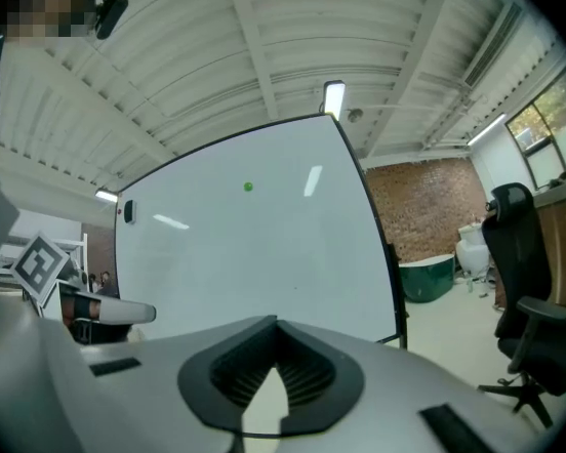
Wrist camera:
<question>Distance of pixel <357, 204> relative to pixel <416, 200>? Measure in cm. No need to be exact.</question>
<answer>My estimate is 320 cm.</answer>
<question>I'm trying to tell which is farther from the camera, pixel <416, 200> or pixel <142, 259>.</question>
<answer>pixel <416, 200></answer>
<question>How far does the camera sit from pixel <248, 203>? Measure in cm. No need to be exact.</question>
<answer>Maybe 53 cm.</answer>
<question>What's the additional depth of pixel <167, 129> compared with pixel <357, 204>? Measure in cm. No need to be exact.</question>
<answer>I'd say 96 cm.</answer>
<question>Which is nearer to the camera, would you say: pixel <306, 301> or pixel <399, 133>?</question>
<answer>Closer: pixel <306, 301></answer>
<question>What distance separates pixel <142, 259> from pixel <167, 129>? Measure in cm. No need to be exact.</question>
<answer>They're about 182 cm apart.</answer>
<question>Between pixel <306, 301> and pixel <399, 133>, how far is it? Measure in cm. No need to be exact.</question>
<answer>That's roughly 354 cm.</answer>
